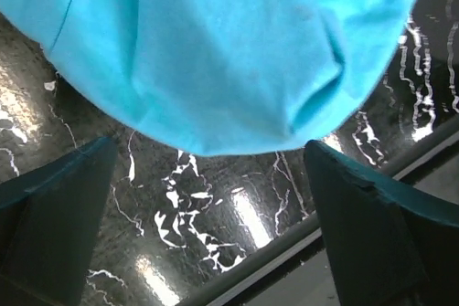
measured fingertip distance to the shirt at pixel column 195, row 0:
6.3 cm
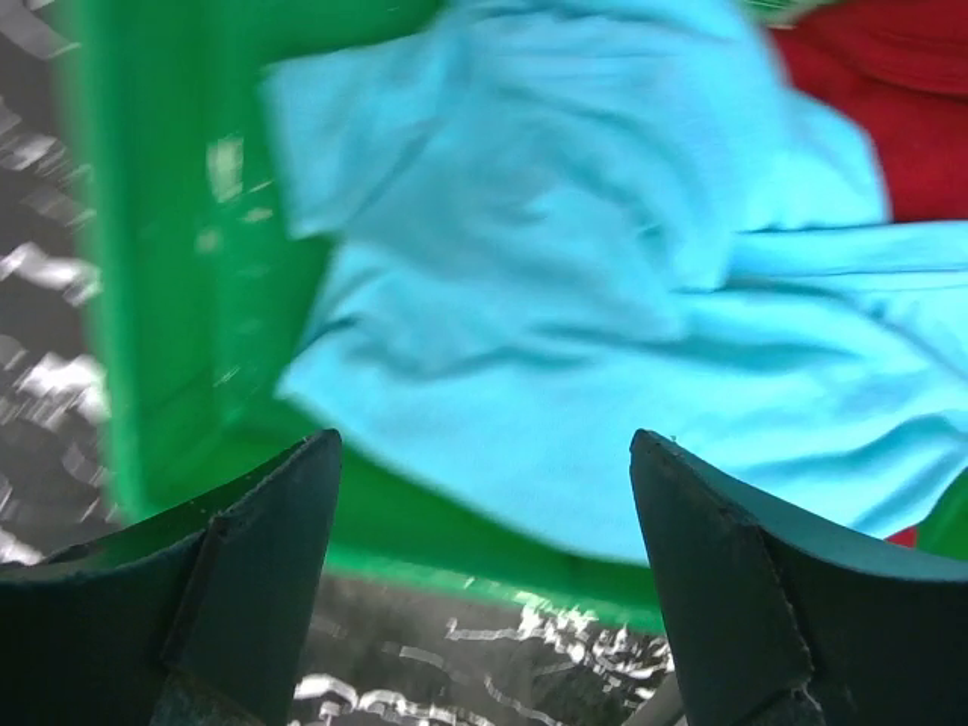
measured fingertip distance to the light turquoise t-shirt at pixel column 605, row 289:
7.1 cm
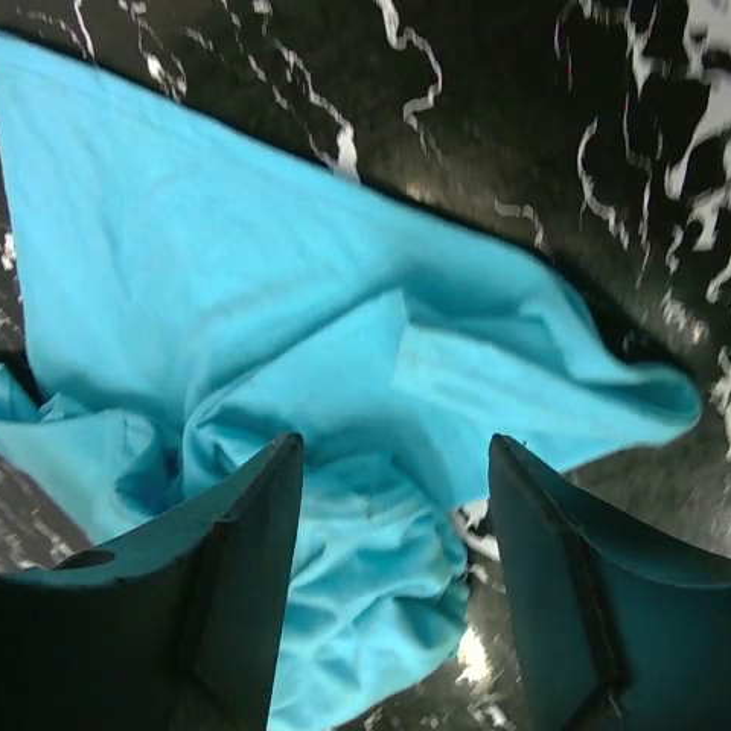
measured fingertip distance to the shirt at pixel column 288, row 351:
11.8 cm
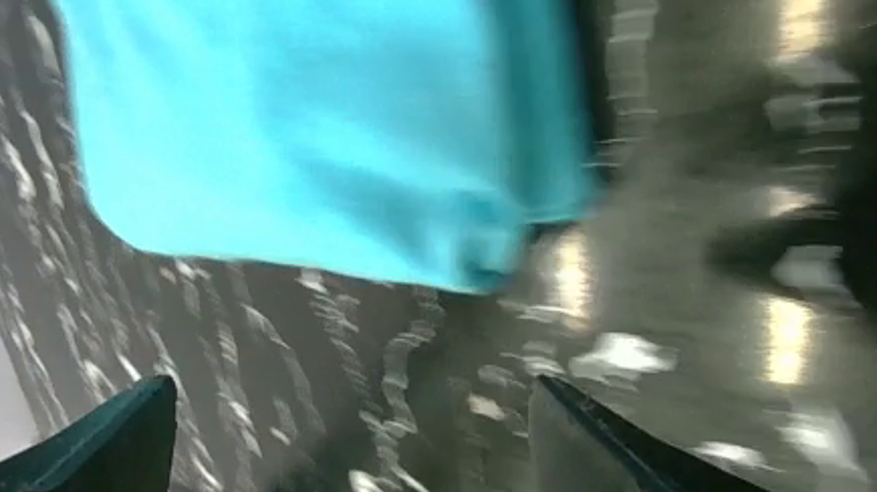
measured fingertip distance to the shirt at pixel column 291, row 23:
8.4 cm
